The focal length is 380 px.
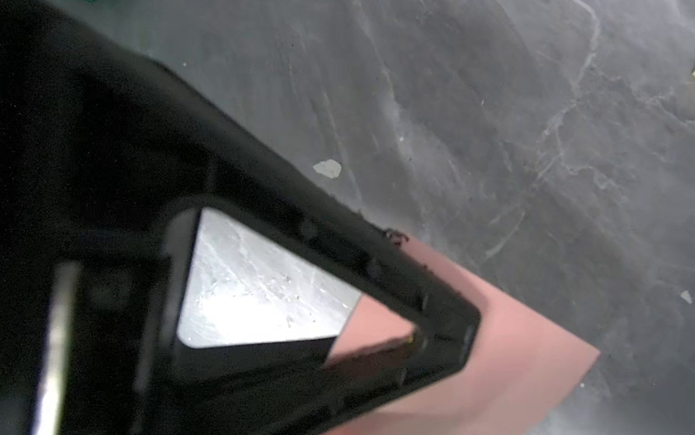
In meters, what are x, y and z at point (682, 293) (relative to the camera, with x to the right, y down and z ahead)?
(0.152, 0.032, 0.151)

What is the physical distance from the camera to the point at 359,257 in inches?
2.65

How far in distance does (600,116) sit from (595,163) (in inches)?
0.81

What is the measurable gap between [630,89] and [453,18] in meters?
0.088

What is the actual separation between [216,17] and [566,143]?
0.181 m

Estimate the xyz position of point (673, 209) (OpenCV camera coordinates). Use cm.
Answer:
(14.9, -0.4, 15.5)

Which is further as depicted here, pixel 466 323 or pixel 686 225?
pixel 686 225

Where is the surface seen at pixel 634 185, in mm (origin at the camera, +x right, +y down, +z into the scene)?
(132, -14, 159)

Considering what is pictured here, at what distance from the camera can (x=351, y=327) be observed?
0.258 feet

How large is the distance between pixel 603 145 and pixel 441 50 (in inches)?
3.38

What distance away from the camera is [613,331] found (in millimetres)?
155

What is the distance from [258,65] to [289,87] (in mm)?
19

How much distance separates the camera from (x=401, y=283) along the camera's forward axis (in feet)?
0.238

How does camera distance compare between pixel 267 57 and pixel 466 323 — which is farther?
pixel 267 57

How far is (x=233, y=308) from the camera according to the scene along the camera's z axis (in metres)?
0.191

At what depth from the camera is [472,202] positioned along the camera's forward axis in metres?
0.173

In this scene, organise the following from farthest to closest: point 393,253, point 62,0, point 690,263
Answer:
point 62,0, point 690,263, point 393,253

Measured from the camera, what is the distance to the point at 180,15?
0.210m

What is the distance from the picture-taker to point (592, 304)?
15.8 cm

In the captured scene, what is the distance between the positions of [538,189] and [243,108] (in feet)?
0.484

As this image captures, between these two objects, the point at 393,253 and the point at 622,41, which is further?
the point at 622,41

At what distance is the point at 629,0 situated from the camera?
0.167 m

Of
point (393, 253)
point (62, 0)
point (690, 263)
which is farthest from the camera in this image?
point (62, 0)
